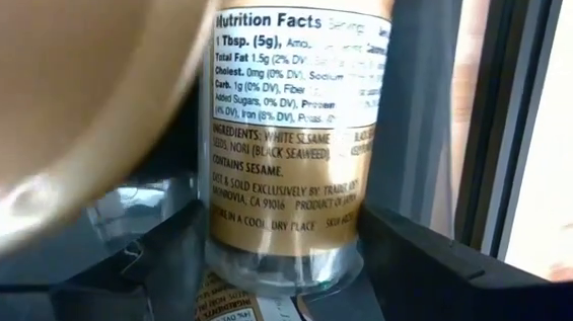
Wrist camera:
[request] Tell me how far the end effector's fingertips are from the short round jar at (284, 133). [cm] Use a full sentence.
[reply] The short round jar at (284, 133) lies roughly 3.6 centimetres from the fingertips.
